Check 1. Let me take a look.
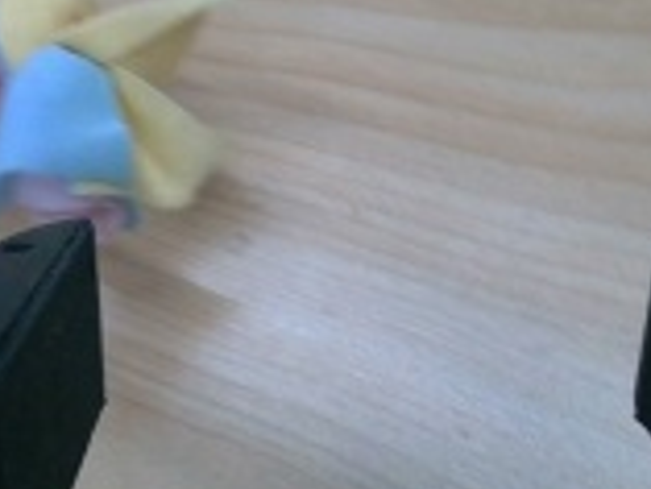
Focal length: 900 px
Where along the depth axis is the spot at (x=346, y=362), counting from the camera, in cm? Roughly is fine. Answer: 16 cm
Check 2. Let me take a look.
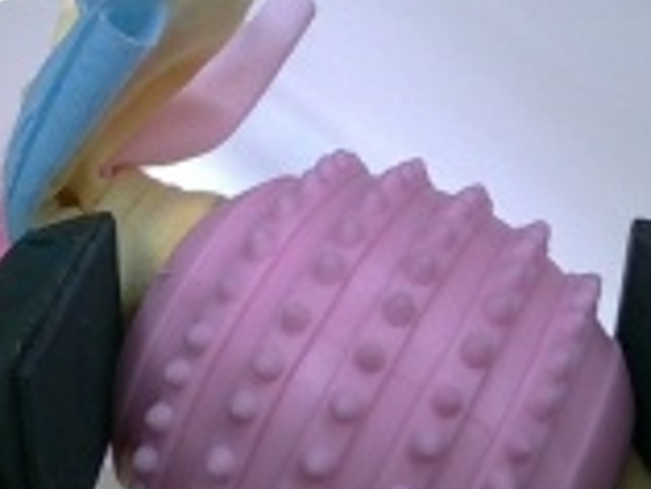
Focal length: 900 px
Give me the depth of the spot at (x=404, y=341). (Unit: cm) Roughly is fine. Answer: 9 cm
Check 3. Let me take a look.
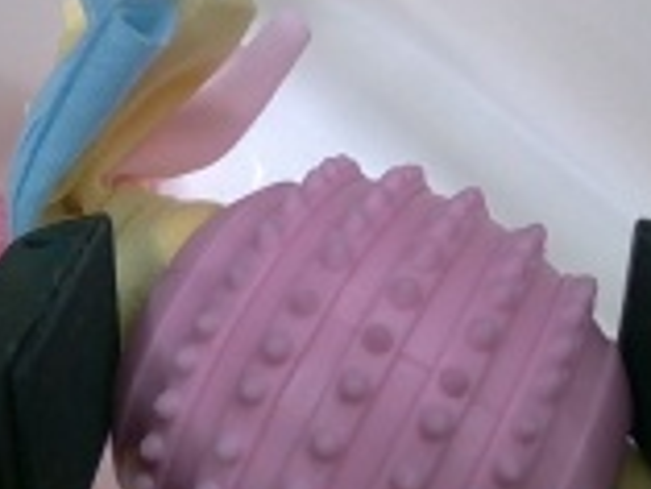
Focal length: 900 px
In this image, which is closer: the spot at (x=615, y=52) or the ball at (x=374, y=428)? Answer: The ball at (x=374, y=428)
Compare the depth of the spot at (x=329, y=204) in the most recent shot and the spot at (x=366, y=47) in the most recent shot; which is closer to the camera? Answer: The spot at (x=329, y=204) in the most recent shot
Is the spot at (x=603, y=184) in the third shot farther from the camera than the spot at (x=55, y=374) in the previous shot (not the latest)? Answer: Yes
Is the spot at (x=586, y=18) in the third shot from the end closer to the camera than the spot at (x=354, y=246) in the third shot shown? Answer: No
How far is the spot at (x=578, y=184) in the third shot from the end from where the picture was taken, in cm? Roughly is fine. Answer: 18 cm
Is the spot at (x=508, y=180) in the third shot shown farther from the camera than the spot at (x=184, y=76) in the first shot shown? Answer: Yes
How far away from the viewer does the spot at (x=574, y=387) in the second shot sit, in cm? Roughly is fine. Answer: 9 cm
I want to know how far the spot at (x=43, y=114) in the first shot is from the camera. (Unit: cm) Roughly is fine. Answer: 13 cm
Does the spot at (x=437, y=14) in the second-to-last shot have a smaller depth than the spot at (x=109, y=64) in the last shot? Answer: No
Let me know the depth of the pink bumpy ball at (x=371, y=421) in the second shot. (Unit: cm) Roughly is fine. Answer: 8 cm
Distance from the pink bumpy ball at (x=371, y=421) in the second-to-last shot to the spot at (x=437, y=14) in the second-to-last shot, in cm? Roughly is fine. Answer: 23 cm
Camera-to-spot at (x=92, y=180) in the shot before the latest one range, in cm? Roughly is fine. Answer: 11 cm
